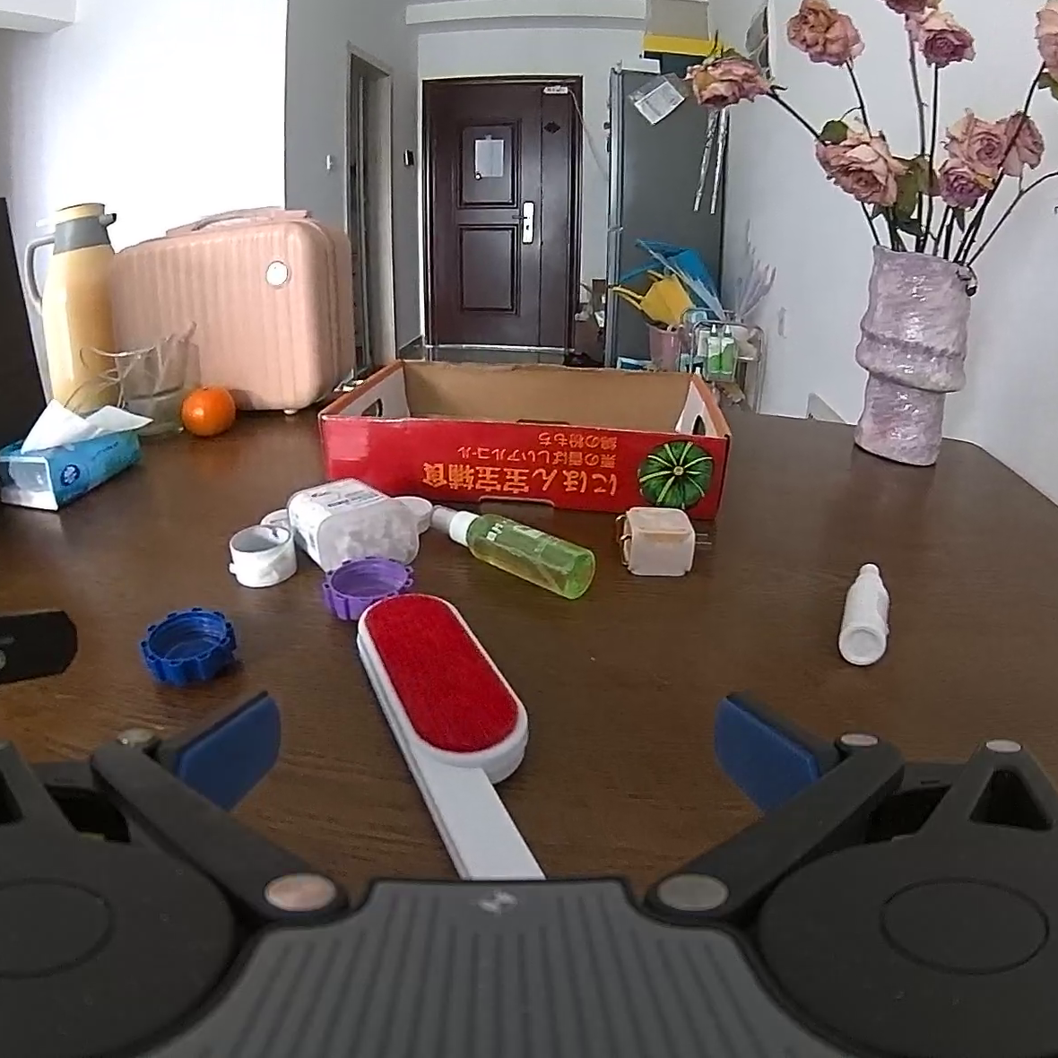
Question: To swap the places of the red lint brush at (445, 678) and the small white bottle at (863, 615), which way in the image must the small white bottle at (863, 615) move, left or right?
Answer: left

Question: From the camera's view, would pushing the beige cube at (657, 541) on its left side make it slide toward the small white bottle at (863, 615)?
Answer: yes

